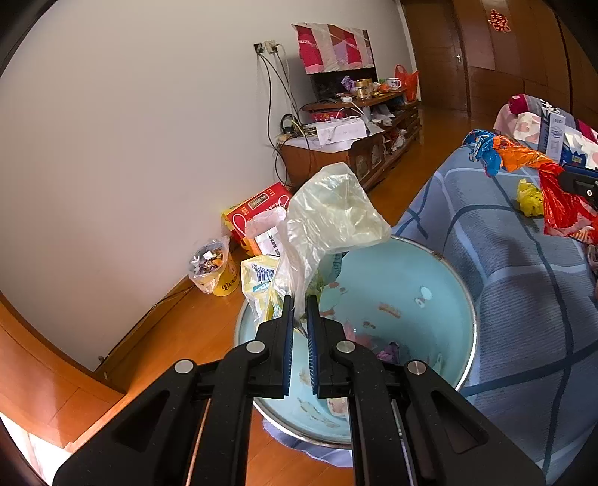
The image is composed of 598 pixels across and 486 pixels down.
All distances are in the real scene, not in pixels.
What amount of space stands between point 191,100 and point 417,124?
200.6 centimetres

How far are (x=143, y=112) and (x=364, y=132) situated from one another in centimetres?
106.0

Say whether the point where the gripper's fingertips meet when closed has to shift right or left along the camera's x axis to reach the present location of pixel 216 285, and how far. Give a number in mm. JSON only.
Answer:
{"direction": "left", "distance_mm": 373}

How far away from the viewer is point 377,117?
1233 mm

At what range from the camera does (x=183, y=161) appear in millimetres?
970

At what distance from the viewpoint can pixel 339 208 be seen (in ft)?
0.297

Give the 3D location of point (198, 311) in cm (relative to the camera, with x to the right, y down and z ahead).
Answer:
(-49.6, 31.9, 102.2)

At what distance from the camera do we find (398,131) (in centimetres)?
155.8

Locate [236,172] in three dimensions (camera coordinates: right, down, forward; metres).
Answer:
(-0.355, -0.406, 1.204)

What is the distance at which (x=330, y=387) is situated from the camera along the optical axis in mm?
62

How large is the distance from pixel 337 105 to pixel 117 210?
1325mm

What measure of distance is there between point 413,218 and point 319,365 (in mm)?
462

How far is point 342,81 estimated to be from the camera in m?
1.292

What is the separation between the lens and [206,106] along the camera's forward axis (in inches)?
37.09

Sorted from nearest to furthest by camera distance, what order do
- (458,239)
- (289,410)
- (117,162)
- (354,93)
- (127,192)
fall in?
(289,410), (458,239), (117,162), (127,192), (354,93)

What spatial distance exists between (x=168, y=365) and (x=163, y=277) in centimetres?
46.3

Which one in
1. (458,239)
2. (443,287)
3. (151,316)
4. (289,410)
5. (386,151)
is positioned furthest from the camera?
(386,151)

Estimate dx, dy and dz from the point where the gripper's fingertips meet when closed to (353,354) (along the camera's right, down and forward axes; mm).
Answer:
(18, 2, -60)

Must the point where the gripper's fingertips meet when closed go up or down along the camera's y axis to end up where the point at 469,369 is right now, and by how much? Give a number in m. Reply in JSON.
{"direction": "down", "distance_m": 0.059}

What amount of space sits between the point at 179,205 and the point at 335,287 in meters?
1.001

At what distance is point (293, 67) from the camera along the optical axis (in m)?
1.164

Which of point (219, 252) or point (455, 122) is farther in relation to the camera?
point (455, 122)

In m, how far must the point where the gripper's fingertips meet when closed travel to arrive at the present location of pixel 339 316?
0.243

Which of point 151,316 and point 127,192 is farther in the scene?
point 151,316

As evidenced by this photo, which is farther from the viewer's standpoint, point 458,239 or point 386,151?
point 386,151

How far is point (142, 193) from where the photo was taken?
2.845ft

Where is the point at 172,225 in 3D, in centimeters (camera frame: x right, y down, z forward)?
(-63.9, -10.4, 103.0)
